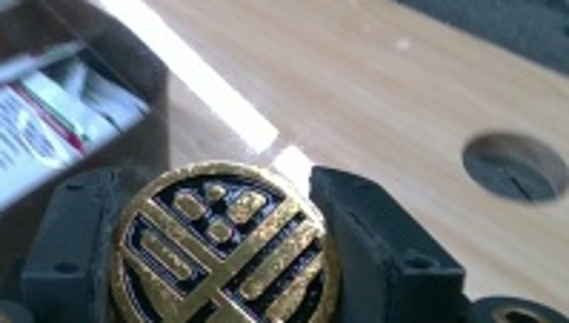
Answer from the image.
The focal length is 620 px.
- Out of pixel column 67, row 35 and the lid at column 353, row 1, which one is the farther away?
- The lid at column 353, row 1.
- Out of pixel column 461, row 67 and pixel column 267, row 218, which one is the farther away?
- Pixel column 461, row 67.
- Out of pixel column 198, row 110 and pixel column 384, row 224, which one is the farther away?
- Pixel column 198, row 110.
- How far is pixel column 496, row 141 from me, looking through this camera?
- 13.9 in.
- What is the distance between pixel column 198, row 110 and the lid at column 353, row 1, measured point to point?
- 5.9 in.
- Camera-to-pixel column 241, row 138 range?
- 13.0 in.
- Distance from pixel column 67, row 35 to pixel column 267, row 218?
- 9.5 in.
